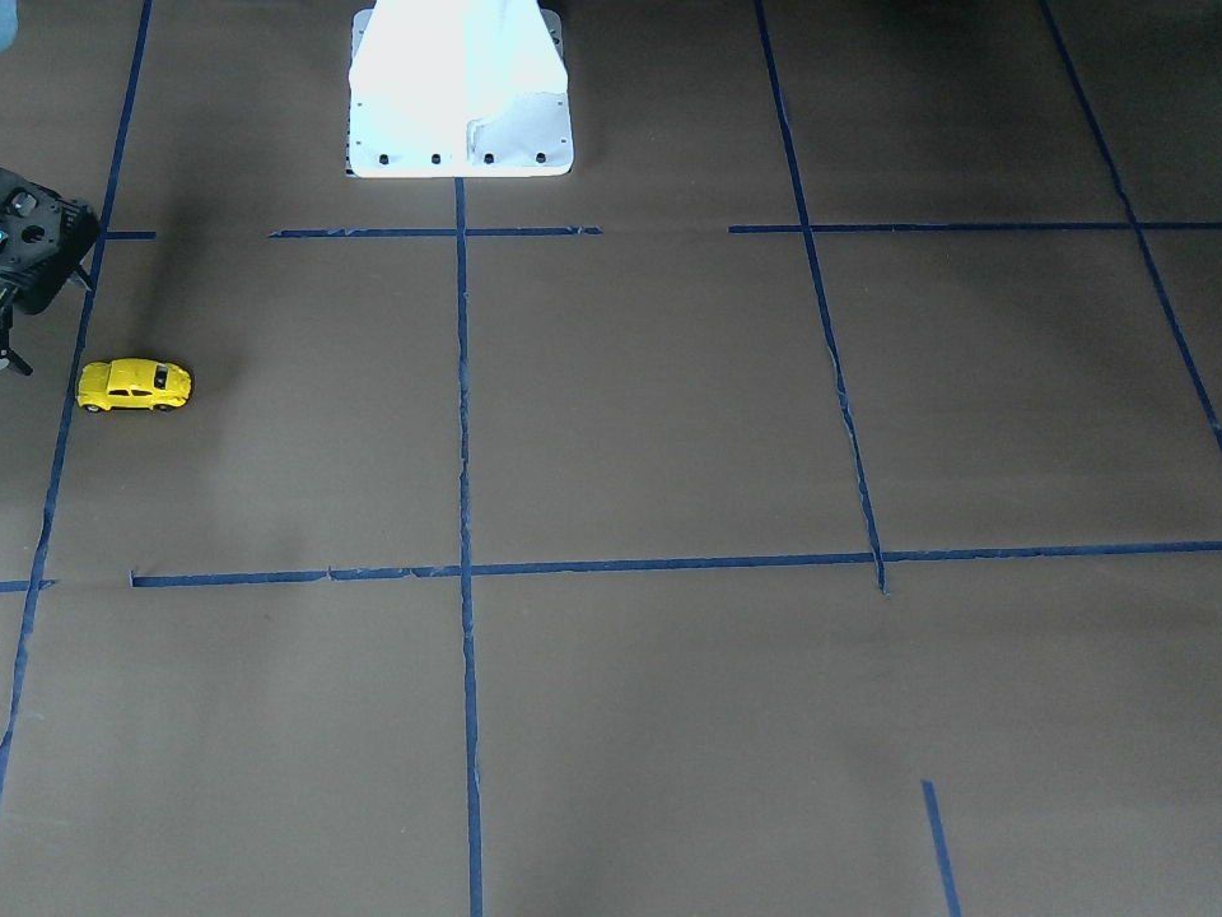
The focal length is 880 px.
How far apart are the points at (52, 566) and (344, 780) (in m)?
0.338
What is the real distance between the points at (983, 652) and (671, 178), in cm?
61.3
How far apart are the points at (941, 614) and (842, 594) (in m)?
0.095
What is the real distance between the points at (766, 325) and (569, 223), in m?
0.251
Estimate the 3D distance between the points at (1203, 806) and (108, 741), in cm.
95.6
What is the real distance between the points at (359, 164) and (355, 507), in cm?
42.2
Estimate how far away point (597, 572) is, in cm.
84.3
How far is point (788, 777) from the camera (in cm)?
76.8
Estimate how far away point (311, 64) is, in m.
1.087
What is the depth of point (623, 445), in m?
0.893
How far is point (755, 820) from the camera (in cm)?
75.2
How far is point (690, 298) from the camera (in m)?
0.971
